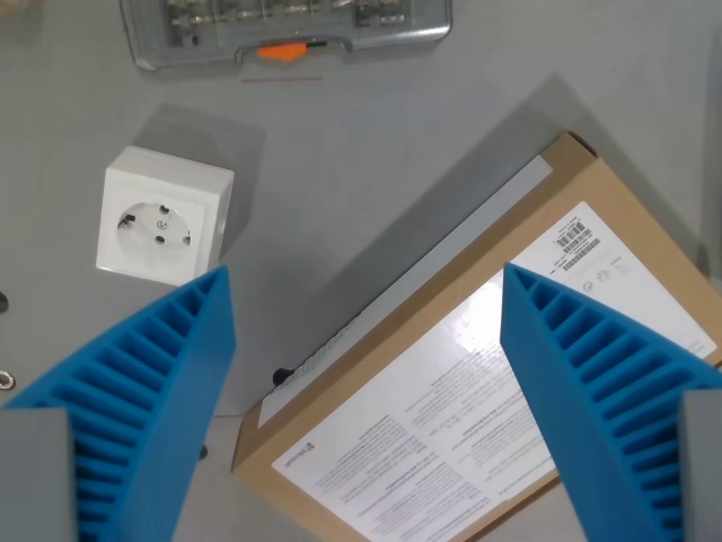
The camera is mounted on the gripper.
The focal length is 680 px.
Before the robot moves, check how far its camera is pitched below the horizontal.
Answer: 66°
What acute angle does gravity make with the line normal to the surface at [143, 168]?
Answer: 89°
